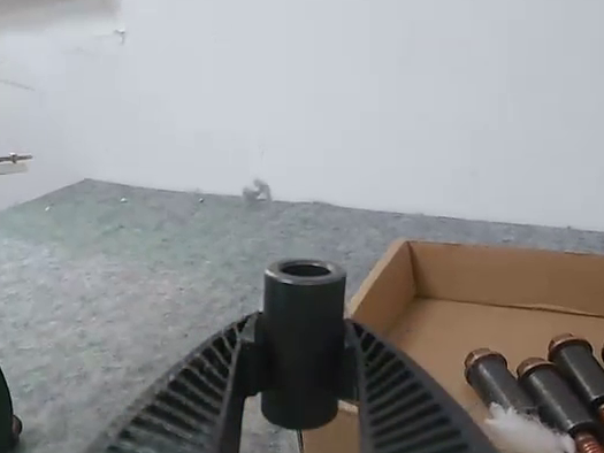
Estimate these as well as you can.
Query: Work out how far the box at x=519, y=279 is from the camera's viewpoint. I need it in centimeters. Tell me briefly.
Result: Looks like 29.8 centimetres.
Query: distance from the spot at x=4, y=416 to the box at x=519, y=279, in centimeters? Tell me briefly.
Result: ~26.4 centimetres
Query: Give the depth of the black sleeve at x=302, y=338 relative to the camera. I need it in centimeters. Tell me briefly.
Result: That's 11.4 centimetres.
